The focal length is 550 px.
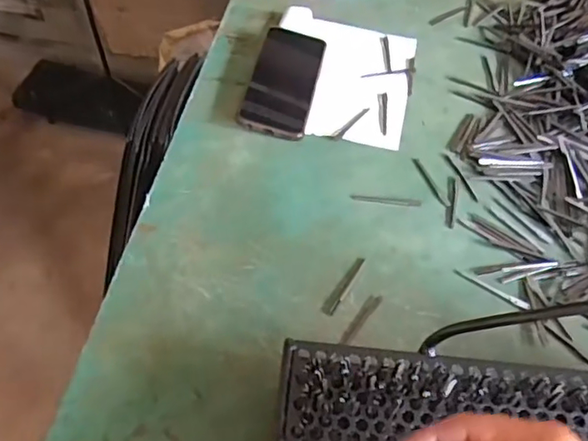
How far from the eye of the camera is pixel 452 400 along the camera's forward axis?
0.36 metres

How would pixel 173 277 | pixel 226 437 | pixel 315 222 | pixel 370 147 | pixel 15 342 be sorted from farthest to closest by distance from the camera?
pixel 15 342 → pixel 370 147 → pixel 315 222 → pixel 173 277 → pixel 226 437

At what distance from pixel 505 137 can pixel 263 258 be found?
0.31 m

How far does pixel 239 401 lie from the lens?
0.43 meters

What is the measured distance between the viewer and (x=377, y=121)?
62.2cm

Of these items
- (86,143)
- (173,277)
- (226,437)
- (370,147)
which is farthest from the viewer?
(86,143)

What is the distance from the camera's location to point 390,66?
2.243 ft

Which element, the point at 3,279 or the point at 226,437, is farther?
the point at 3,279

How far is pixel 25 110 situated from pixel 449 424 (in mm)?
1419

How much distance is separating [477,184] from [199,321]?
316 millimetres

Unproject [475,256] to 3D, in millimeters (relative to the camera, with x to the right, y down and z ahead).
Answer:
(169, 34, 518)

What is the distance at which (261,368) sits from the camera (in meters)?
0.45

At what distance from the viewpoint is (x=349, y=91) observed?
644mm

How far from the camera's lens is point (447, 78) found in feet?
2.23

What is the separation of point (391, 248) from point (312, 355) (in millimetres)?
176

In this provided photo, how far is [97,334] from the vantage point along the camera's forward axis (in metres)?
0.45

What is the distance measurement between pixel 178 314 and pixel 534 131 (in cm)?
43.4

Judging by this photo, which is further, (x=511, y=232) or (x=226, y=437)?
(x=511, y=232)

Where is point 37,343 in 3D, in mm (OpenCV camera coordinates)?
(-506, 243, 1095)

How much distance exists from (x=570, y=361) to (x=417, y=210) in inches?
7.44

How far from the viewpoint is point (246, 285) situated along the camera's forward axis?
0.48 m

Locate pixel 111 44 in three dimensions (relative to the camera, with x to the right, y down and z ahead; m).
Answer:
(-0.462, -0.445, 1.400)

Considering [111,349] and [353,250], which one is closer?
[111,349]
